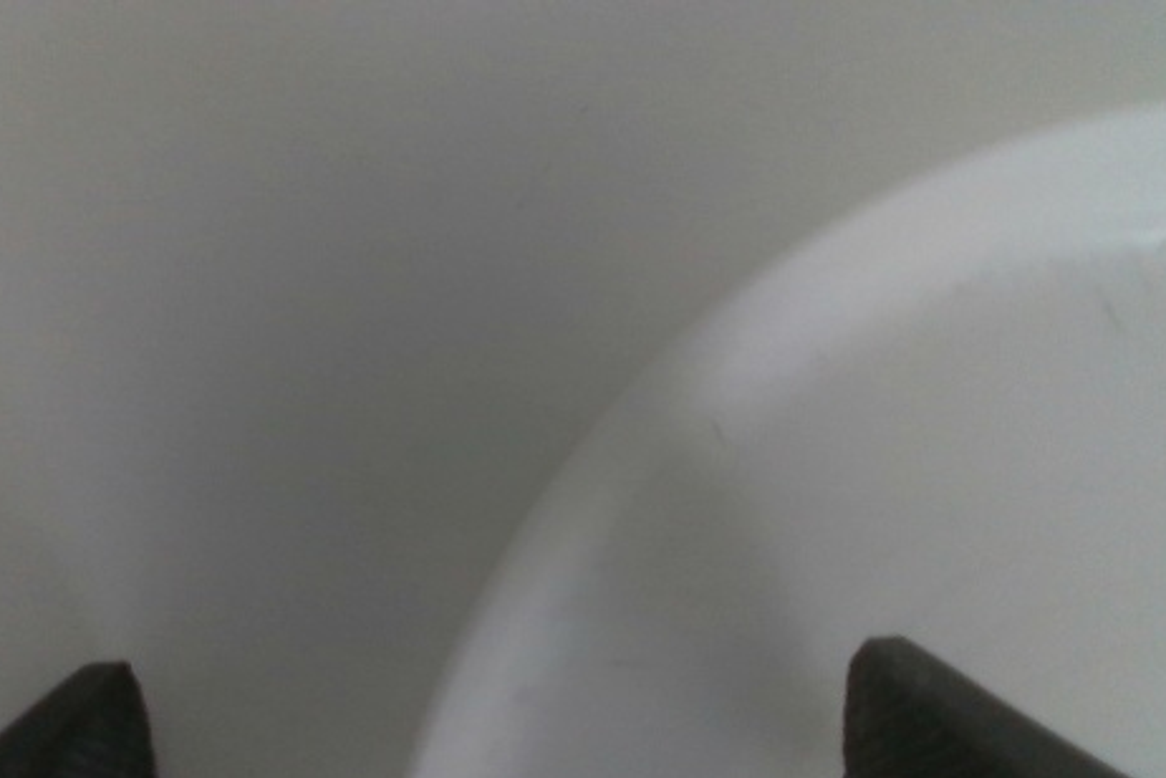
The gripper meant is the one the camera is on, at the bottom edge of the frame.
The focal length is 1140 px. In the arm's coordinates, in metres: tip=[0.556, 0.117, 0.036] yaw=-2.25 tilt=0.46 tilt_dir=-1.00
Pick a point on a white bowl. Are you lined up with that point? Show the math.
White bowl: pixel (871, 556)
Going straight down, the gripper lands at: (479, 726)
Gap right in the picture ~ 0.052 m
Gap up in the picture ~ 0.019 m
Picture right, in the arm's axes = (cos(yaw), sin(yaw)) = (cos(-2.25), sin(-2.25)) = (-0.628, -0.778)
Picture up, in the arm's axes = (-sin(yaw), cos(yaw)) = (0.778, -0.628)
Move = gap right * picture right + gap up * picture up = 0.052 * (-0.628, -0.778) + 0.019 * (0.778, -0.628) = (-0.018, -0.052) m
Goal = tip + move = (0.556, 0.117) + (-0.018, -0.052) = (0.538, 0.065) m
Distance to move = sqrt((-0.018)**2 + (-0.052)**2) = 0.055 m
Lined up (within 0.02 m)? 0.055 >= 0.02, so no
